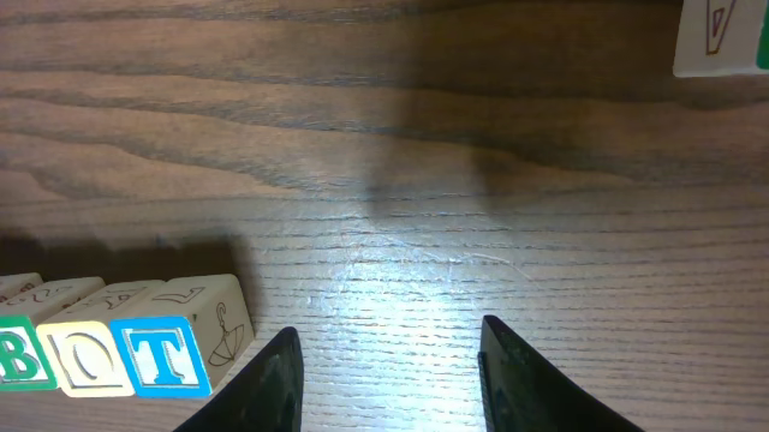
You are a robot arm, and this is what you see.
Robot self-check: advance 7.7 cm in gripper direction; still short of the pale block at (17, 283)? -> nope
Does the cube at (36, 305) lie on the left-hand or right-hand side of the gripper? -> left
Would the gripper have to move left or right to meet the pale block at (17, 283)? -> left
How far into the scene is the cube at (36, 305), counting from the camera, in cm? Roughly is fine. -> 14 cm
